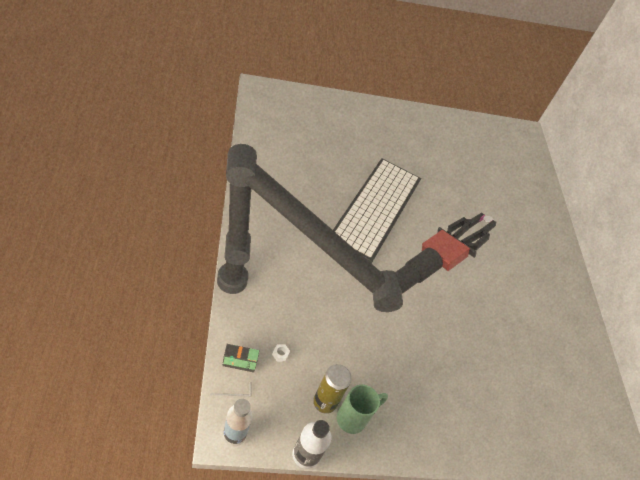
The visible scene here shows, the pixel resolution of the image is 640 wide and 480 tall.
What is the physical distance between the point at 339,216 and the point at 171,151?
1475mm

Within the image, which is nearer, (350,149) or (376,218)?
(376,218)

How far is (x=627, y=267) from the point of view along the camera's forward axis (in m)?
1.55

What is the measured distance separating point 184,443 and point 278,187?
129.6cm

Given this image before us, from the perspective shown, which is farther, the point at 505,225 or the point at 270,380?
the point at 505,225

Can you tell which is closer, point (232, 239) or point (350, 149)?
point (232, 239)

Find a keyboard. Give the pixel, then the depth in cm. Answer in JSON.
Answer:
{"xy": [376, 208], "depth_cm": 166.7}

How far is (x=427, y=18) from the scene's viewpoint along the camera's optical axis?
13.174ft

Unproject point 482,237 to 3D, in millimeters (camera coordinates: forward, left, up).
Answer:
(1241, -326, 5)

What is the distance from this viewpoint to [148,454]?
6.719 feet

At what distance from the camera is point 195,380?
223.3 centimetres

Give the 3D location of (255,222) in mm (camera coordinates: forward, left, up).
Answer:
(1577, 164, 45)

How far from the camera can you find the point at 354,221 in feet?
5.33

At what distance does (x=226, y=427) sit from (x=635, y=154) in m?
1.20

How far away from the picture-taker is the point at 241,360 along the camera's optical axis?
1.29 metres

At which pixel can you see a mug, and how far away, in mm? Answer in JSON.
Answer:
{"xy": [362, 404], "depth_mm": 1310}

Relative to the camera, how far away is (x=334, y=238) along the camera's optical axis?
1.14 meters

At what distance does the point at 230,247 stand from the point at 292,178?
437mm

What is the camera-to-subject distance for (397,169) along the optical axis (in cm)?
177.5
